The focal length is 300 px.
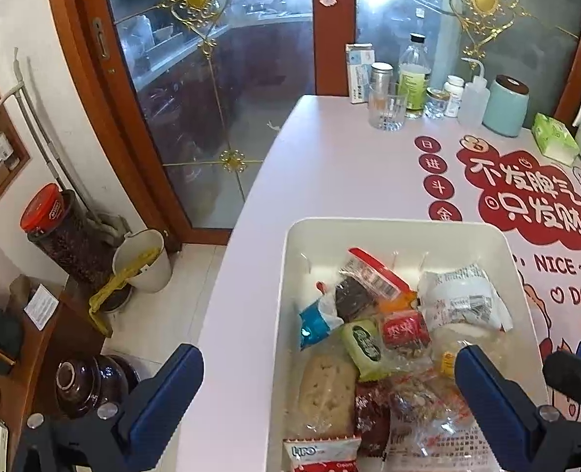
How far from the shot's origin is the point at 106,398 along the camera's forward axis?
719 mm

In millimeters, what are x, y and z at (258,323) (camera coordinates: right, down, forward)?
(-37, 98, 329)

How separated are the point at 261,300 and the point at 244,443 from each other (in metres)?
0.164

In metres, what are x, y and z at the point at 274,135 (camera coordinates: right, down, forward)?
(-0.054, -0.304, 0.881)

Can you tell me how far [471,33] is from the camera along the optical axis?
486mm

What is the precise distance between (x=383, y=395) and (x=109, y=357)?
1031 mm

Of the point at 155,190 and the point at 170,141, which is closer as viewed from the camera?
the point at 170,141

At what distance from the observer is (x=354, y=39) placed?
1.879 ft

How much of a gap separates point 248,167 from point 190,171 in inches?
9.21

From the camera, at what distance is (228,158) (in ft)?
3.214

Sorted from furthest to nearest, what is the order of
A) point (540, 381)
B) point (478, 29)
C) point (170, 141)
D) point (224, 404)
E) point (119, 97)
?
point (170, 141) → point (119, 97) → point (478, 29) → point (224, 404) → point (540, 381)

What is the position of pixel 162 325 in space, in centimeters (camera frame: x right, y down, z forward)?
(-52.9, 34.8, 110.9)

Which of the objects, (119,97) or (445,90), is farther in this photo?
(119,97)

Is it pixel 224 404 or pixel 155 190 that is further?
pixel 155 190

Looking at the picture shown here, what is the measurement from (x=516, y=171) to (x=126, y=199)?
4.224 feet

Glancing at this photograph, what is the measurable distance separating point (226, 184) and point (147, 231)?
444mm

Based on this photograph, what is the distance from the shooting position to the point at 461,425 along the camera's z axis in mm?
176

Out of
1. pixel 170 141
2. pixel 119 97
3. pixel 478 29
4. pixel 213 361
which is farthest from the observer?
pixel 170 141

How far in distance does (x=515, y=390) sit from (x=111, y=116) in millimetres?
1109

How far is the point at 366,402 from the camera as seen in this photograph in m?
0.232

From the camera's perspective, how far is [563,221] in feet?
1.226

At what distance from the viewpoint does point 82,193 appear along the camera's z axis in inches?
42.12

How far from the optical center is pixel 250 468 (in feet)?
0.739
